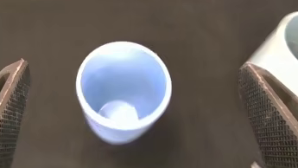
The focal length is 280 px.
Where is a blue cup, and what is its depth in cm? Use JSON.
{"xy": [123, 92], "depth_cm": 30.9}
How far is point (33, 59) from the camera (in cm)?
35.6
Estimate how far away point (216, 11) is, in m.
0.388
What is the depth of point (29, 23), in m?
0.381
